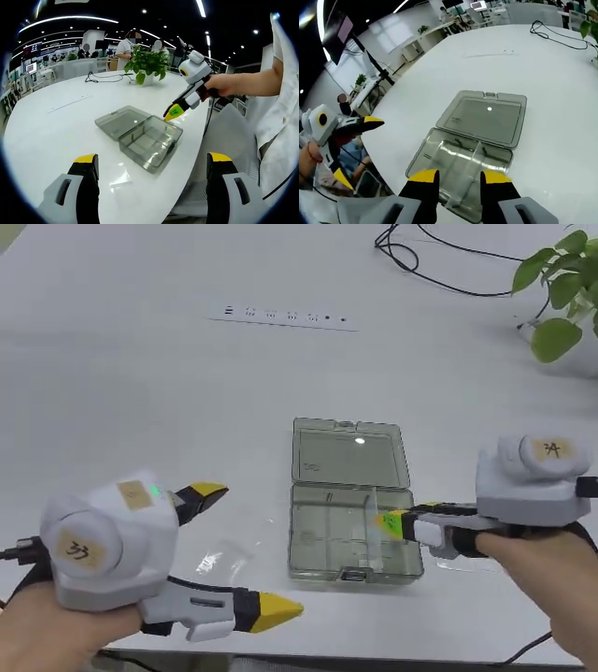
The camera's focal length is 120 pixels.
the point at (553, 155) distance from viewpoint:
5.1 inches
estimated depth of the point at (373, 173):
27.8 inches
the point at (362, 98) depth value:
25.9 inches
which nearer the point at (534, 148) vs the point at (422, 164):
The point at (534, 148)
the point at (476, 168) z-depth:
7.4 inches
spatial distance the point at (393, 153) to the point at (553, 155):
15.5 inches
